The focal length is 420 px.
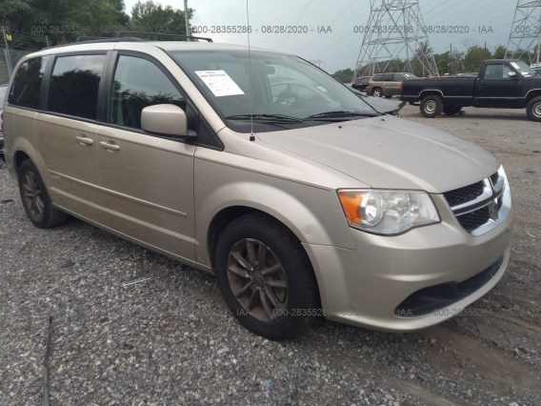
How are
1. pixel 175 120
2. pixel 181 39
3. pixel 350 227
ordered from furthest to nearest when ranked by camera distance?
pixel 181 39
pixel 175 120
pixel 350 227

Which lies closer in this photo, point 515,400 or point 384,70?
point 515,400

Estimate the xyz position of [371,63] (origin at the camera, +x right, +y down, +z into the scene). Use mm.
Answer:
(10916, -15027, 45085)

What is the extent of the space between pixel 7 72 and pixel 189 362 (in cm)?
1829

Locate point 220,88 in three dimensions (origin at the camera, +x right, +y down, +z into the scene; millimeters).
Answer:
(-330, -758, 2757)

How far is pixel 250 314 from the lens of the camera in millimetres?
2590

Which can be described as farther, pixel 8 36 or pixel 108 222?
pixel 8 36

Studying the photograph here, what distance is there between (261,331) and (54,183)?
2.56 meters

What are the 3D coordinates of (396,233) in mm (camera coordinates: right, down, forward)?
(611, 150, 2044)

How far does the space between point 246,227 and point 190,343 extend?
80 cm

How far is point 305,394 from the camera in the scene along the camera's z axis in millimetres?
2170

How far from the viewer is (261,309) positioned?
2.59 meters

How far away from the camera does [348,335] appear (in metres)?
2.61

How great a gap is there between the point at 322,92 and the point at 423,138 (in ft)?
3.14

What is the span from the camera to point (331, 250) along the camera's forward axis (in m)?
2.11

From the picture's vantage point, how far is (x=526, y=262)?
3453 mm

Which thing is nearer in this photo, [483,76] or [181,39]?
[181,39]

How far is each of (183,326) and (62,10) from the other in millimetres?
35014

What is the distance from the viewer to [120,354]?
2.47 m

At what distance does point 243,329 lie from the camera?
2.66 m

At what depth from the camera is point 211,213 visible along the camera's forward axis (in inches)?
101

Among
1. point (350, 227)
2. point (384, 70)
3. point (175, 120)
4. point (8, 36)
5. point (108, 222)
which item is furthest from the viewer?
point (384, 70)

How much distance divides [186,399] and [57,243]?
258 centimetres
